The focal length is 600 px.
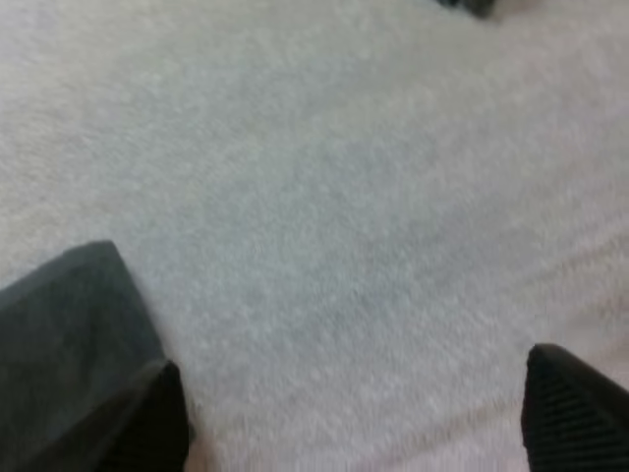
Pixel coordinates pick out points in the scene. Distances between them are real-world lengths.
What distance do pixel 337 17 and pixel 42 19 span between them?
246 millimetres

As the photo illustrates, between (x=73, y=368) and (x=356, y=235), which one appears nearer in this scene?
(x=73, y=368)

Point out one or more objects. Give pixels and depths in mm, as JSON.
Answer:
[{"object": "folded towel", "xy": [69, 325], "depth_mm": 379}]

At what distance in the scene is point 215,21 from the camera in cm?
51.3

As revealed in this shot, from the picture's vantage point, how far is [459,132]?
0.499 m

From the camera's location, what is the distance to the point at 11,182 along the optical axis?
0.442 m

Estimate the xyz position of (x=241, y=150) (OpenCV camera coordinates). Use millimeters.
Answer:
(-68, -75, 471)

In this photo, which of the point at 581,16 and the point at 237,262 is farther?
the point at 581,16

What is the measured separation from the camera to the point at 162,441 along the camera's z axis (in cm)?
9.1

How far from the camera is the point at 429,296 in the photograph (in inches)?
17.46

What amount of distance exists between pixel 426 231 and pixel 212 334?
0.585 feet

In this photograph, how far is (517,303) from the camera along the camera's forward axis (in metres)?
0.449

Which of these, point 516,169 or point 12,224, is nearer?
point 12,224

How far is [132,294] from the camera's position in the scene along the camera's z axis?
394 mm

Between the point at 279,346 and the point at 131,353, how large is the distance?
99mm

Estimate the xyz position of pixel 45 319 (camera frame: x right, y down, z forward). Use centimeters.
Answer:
(-17.7, 4.5, 37.9)

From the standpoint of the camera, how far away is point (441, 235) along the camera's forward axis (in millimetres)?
463

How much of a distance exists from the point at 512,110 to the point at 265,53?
0.215m
